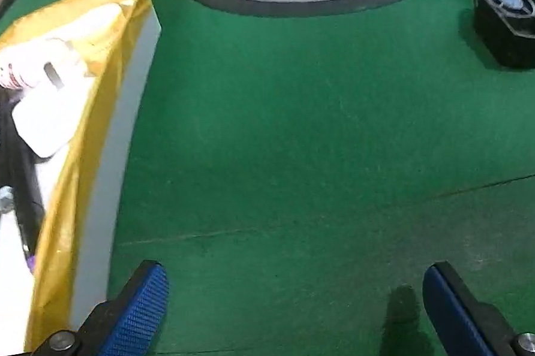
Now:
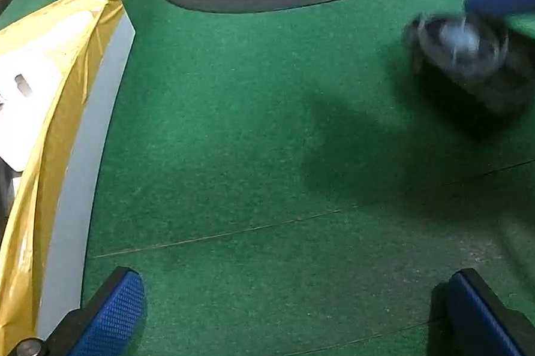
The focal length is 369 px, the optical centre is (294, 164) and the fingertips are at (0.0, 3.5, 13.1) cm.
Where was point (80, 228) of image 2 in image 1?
[109, 216]
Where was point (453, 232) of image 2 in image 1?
[458, 236]
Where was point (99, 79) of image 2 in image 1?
[129, 73]
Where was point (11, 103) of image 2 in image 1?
[36, 90]
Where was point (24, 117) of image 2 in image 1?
[53, 104]
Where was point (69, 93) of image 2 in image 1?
[105, 85]
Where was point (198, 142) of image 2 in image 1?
[224, 140]
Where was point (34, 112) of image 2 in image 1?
[67, 101]
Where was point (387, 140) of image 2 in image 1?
[403, 149]
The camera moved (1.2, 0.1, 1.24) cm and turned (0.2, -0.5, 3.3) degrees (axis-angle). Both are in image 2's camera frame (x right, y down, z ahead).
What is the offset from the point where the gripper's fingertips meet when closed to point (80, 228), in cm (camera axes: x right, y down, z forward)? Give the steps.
In image 1: (109, 216)
Lens distortion: too large to triangulate
Estimated depth ≈ 13.4 cm
Right of the camera ≈ -9.0 cm
Down from the camera ≈ 2.7 cm
From the fingertips = (right, down, depth) − fingertips = (-9.0, 2.7, 13.4) − (0.0, 3.5, 13.1) = (-9.0, -0.8, 0.3) cm
Would the fingertips close on that exact spot? no
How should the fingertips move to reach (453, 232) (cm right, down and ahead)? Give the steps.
In image 1: (458, 236)
Lens distortion: too large to triangulate
Estimated depth ≈ 12.4 cm
Right of the camera ≈ 5.8 cm
Down from the camera ≈ 2.5 cm
From the fingertips = (right, down, depth) − fingertips = (5.8, 2.5, 12.4) − (0.0, 3.5, 13.1) = (5.8, -1.0, -0.7) cm
Would the fingertips close on that exact spot? no
